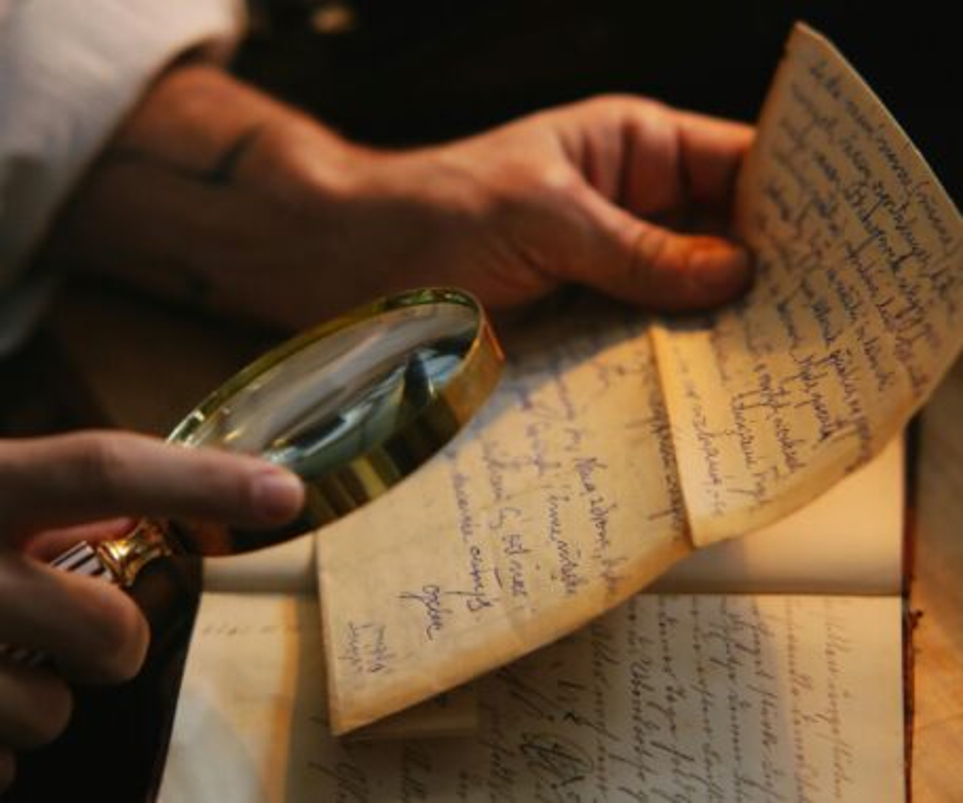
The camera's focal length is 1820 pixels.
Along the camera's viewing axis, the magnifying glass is 40.7 cm out.
